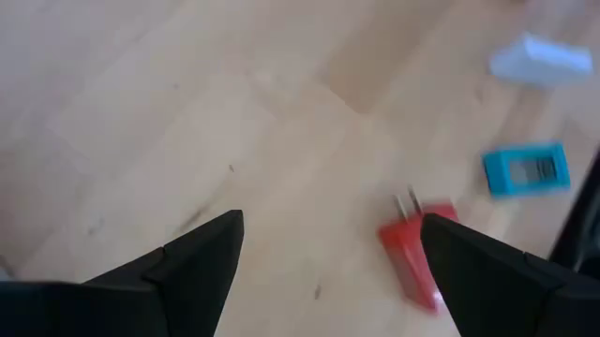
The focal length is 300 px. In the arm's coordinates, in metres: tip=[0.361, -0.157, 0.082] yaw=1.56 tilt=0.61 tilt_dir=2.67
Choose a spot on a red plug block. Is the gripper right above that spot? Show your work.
Red plug block: at (400, 233)
Spot straight below the gripper: (279, 226)
Gap right in the image ≈ 0.069 m
Gap up in the image ≈ -0.005 m
Image right, in the arm's axes = (cos(yaw), sin(yaw)) = (cos(1.56), sin(1.56)) = (0.011, 1.000)
Image up, in the arm's axes = (-sin(yaw), cos(yaw)) = (-1.000, 0.011)
Move = gap right × image right + gap up × image up = 0.069 × (0.011, 1.000) + (-0.005) × (-1.000, 0.011) = (0.006, 0.069) m
Goal = tip + move = (0.361, -0.157) + (0.006, 0.069) = (0.367, -0.088) m
Distance to move = √(0.006² + 0.069²) = 0.069 m
Lined up (within 0.02 m)? 0.069 ≥ 0.02, so no
